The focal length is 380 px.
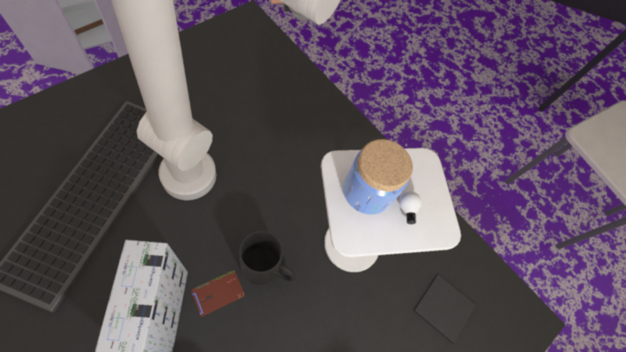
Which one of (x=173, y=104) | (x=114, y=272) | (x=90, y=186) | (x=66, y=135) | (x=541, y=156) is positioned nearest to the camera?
(x=173, y=104)

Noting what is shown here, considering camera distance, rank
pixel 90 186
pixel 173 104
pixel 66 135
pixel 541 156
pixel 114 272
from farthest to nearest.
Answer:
pixel 541 156, pixel 66 135, pixel 90 186, pixel 114 272, pixel 173 104

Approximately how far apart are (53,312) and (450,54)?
90.86 inches

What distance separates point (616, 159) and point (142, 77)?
177.1 cm

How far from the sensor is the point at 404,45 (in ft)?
7.550

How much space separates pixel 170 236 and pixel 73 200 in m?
0.198

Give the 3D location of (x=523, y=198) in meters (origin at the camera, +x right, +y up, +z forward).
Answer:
(1.066, -0.111, 1.944)

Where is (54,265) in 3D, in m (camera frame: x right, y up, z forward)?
(-0.465, -0.160, 0.690)

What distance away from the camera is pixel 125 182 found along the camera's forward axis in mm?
775

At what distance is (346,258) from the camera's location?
779mm

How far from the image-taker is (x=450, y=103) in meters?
2.152

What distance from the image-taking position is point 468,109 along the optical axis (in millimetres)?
2152

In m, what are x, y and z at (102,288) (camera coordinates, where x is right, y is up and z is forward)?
(-0.383, -0.205, 0.699)

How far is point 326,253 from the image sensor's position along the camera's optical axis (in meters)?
0.784

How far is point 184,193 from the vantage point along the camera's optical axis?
30.15 inches

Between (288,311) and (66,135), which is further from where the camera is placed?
(66,135)

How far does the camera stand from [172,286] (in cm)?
62.2

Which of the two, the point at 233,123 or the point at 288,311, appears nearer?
the point at 288,311

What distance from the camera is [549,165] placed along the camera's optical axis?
205.6 cm

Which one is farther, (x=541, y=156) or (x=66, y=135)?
(x=541, y=156)

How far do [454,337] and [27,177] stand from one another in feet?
2.951

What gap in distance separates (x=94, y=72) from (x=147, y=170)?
0.300 m

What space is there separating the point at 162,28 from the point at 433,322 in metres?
0.684
